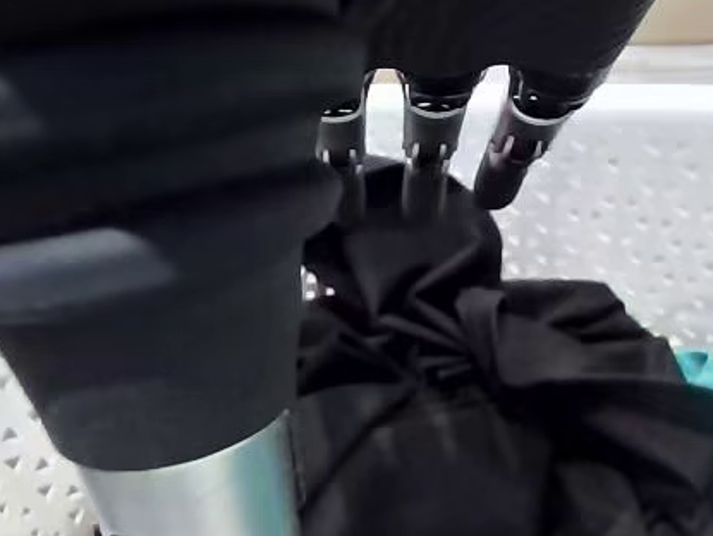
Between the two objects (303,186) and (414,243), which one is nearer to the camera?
(303,186)

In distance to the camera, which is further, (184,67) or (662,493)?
(662,493)

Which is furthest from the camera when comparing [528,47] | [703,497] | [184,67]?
[703,497]

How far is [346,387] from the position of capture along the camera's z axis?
0.22 m

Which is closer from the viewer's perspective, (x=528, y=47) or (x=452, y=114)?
(x=528, y=47)

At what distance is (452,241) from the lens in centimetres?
21.4

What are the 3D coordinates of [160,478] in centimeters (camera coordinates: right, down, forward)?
(-2.4, 2.5, 6.1)

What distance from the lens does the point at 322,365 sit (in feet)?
0.75

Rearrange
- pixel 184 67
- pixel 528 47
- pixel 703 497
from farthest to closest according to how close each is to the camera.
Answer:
pixel 703 497 → pixel 528 47 → pixel 184 67

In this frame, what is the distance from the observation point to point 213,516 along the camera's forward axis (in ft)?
0.21

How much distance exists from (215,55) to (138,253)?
19 mm

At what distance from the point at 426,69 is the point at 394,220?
0.401ft

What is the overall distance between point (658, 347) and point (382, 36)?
19.0cm

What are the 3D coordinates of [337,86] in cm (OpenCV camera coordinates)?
(-0.2, -1.9, 5.7)

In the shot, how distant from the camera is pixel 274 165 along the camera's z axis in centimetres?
5.4

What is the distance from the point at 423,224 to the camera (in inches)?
8.00

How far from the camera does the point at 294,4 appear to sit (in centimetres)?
5.0

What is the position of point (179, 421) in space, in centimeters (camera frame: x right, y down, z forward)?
(-2.1, 1.8, 5.9)

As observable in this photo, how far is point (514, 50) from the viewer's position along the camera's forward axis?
0.08 meters

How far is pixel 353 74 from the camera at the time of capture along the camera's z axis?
5.9 cm

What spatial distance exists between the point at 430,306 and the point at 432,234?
0.108 ft

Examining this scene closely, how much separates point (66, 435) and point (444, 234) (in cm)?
17.1

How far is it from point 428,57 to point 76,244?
0.06 metres
